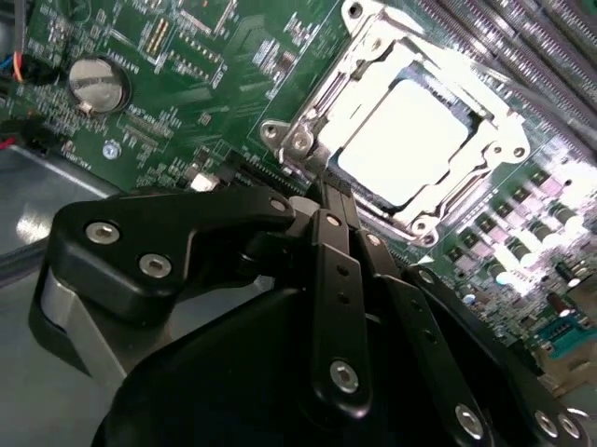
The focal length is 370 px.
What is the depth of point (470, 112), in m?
0.15
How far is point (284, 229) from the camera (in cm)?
11.4
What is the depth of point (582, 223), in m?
0.18
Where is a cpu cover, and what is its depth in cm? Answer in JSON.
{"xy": [466, 88], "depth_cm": 14.6}
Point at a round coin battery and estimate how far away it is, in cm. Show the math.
Location: (98, 83)
Edge pixels: (69, 85), (130, 85)
Apparent span = 130 - 69 = 61 px
Actual span ~ 2.3 cm
Depth = focal length * actual span / apparent span = 370 * 2.3 / 61 = 14.0 cm
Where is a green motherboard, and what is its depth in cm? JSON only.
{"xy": [187, 84], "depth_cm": 14.7}
